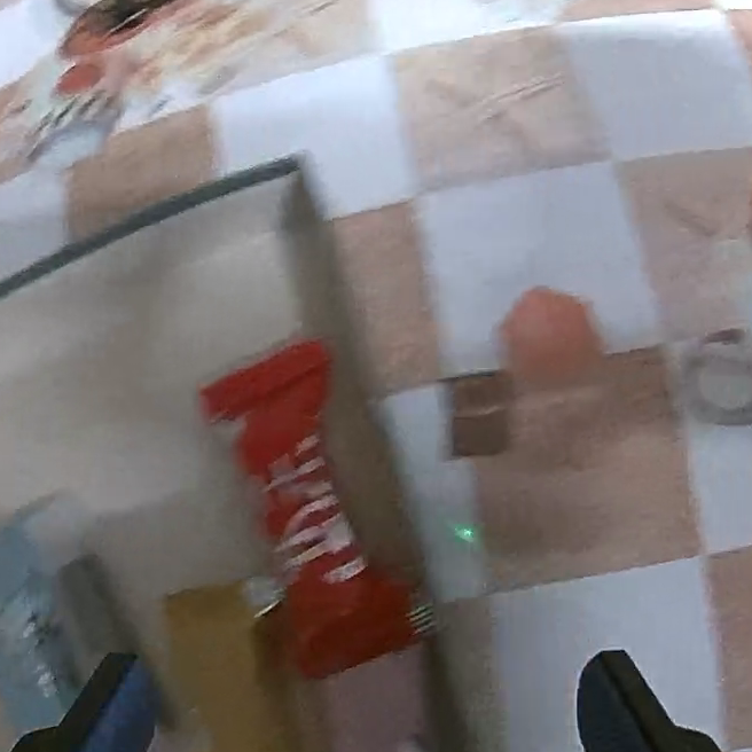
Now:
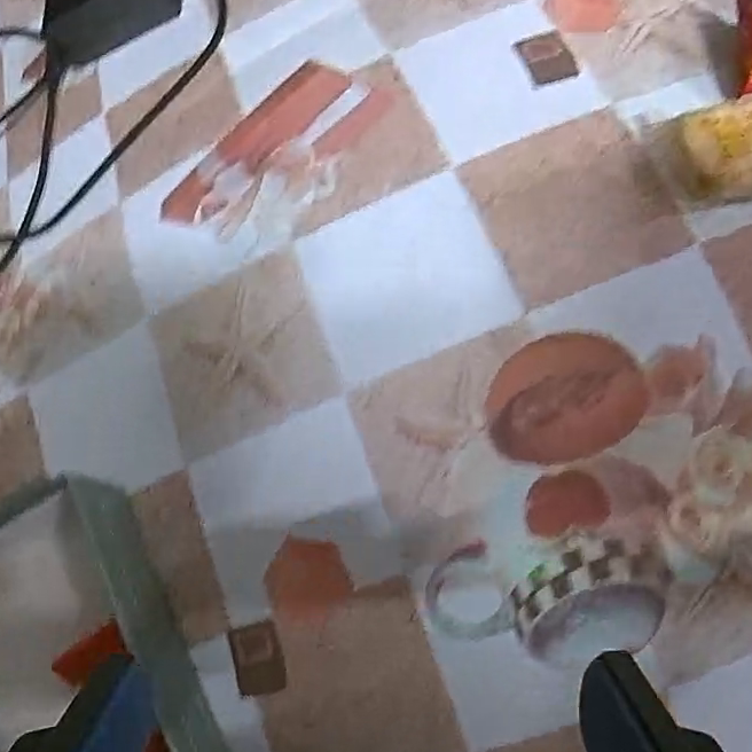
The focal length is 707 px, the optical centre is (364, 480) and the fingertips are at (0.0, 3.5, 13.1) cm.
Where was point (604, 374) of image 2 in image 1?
out of view
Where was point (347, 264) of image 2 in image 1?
[618, 55]
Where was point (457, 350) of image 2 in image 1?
[722, 154]
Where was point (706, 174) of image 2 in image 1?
out of view
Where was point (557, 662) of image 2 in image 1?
out of view
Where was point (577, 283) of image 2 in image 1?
out of view
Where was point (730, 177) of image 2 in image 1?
out of view
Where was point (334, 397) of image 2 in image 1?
[600, 161]
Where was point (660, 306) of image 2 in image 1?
out of view
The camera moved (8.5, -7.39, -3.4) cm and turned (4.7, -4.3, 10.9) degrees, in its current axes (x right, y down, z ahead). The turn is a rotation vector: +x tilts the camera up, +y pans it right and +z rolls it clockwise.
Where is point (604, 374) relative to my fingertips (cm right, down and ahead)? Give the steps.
Match in image 1: out of view, so can't triangulate
Estimated depth ~ 21.8 cm
Right of the camera ~ 7.8 cm
Down from the camera ~ -3.4 cm
From the fingertips = (right, down, depth) - fingertips = (7.8, -3.4, 21.8) - (0.0, 3.5, 13.1) = (7.8, -6.9, 8.7) cm
Is that point where the fingertips would close? no
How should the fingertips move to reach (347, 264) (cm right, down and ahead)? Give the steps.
Match in image 1: (618, 55)
Lens distortion: too large to triangulate
Estimated depth ~ 25.0 cm
Right of the camera ~ -0.6 cm
Down from the camera ~ -7.9 cm
From the fingertips = (right, down, depth) - fingertips = (-0.6, -7.9, 25.0) - (0.0, 3.5, 13.1) = (-0.6, -11.4, 11.9) cm
Is that point where the fingertips would close? no
